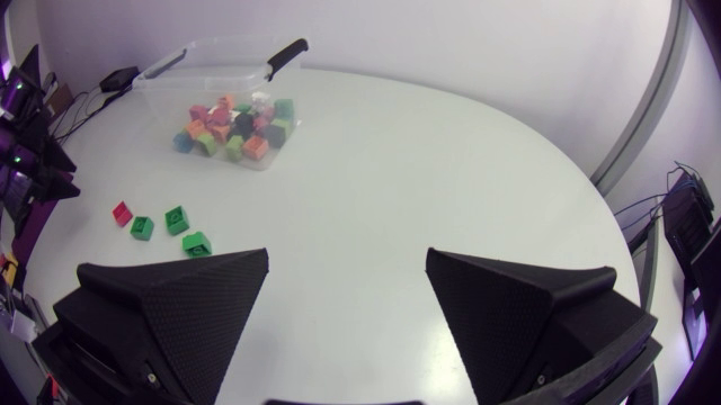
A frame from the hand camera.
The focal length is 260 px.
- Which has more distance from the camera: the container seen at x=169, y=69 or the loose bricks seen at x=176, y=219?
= container
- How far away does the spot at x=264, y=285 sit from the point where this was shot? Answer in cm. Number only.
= 28.5
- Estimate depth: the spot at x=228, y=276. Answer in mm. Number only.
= 70
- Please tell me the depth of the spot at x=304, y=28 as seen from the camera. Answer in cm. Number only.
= 59.1
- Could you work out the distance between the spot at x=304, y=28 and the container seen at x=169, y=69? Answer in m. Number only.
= 0.379
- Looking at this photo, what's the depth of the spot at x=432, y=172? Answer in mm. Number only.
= 422
